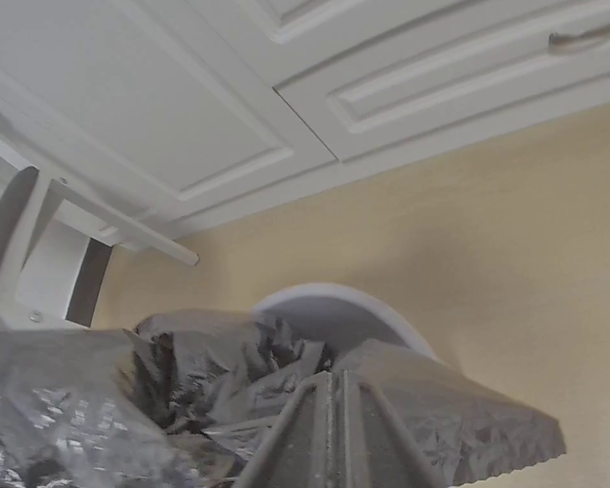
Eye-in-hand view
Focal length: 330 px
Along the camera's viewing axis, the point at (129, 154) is 55.7 cm out.
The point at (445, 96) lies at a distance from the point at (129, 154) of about 53.8 cm.
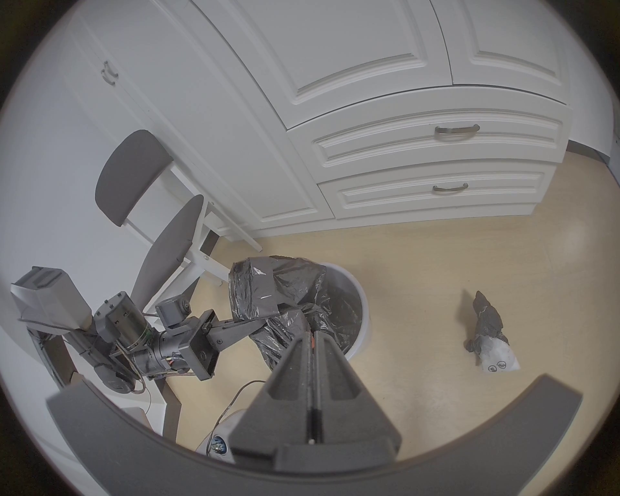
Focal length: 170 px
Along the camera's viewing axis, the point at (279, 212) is 69.1 cm out.
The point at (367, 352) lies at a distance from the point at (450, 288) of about 30.8 cm.
